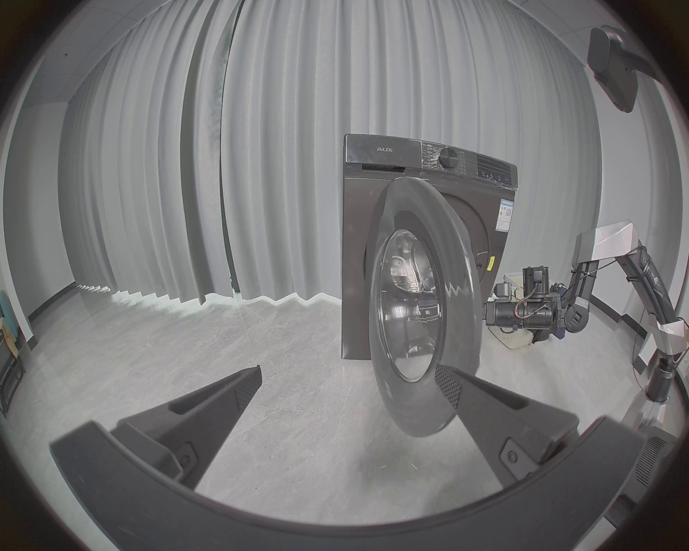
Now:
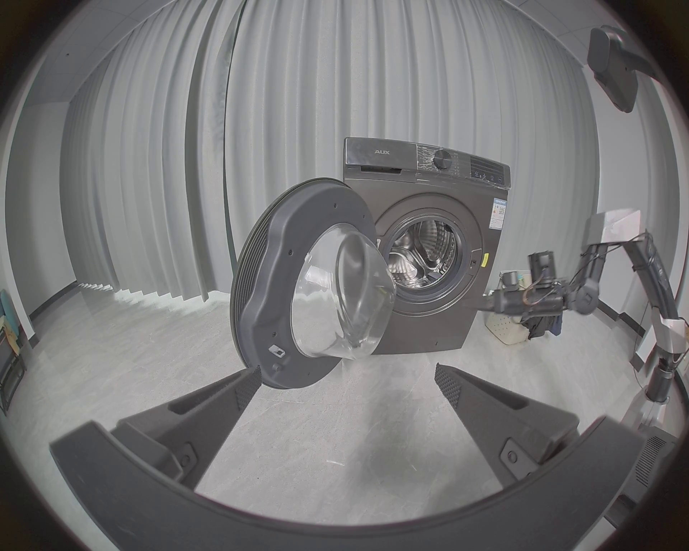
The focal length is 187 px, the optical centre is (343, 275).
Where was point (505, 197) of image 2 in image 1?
[512, 198]
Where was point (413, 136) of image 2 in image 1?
[415, 134]
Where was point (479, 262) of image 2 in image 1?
[485, 266]
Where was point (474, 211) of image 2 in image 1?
[481, 212]
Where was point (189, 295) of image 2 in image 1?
[186, 298]
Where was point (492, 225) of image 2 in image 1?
[499, 227]
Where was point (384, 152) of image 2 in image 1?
[387, 149]
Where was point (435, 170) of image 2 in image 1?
[441, 169]
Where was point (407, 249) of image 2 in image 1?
[408, 252]
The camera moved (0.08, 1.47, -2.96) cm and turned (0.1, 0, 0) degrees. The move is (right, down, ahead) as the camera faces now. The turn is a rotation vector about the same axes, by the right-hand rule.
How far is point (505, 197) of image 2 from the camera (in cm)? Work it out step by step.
In image 1: (512, 198)
Lens distortion: too large to triangulate
Estimated depth ≈ 49.8 cm
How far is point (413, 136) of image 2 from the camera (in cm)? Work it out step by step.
In image 1: (415, 134)
Lens distortion: too large to triangulate
Estimated depth ≈ 83.7 cm
